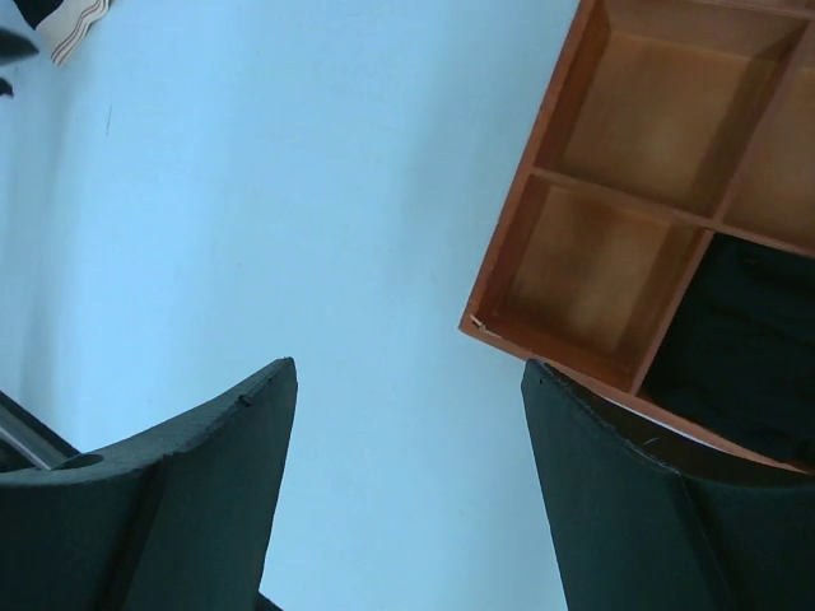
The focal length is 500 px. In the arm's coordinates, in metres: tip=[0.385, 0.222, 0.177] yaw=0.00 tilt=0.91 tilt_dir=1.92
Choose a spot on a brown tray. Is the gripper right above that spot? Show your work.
Brown tray: at (510, 255)
Going straight down, the gripper lands at: (514, 320)
Error right in the picture ≈ 0.001 m
Error up in the picture ≈ 0.036 m
Picture right, in the arm's axes = (cos(yaw), sin(yaw)) = (cos(0.00), sin(0.00)) = (1.000, 0.000)
Picture up, in the arm's axes = (-sin(yaw), cos(yaw)) = (0.000, 1.000)
Move = error right · picture right + error up · picture up = 0.001 · (1.000, 0.000) + 0.036 · (0.000, 1.000) = (0.001, 0.036) m
Target = tip + move = (0.385, 0.222) + (0.001, 0.036) = (0.386, 0.258) m
Length of the move = √(0.001² + 0.036²) = 0.036 m
Lined up (within 0.02 m)? 0.036 ≥ 0.02, so no
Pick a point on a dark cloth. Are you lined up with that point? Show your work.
Dark cloth: at (739, 337)
Going straight down, the gripper lands at: (514, 320)
Error right in the picture ≈ 0.107 m
Error up in the picture ≈ -0.004 m
Picture right, in the arm's axes = (cos(yaw), sin(yaw)) = (cos(0.00), sin(0.00)) = (1.000, 0.000)
Picture up, in the arm's axes = (-sin(yaw), cos(yaw)) = (0.000, 1.000)
Move = error right · picture right + error up · picture up = 0.107 · (1.000, 0.000) + (-0.004) · (0.000, 1.000) = (0.107, -0.004) m
Target = tip + move = (0.385, 0.222) + (0.107, -0.004) = (0.492, 0.218) m
Length of the move = √(0.107² + (-0.004)²) = 0.107 m
Lined up (within 0.02 m)? 0.107 ≥ 0.02, so no
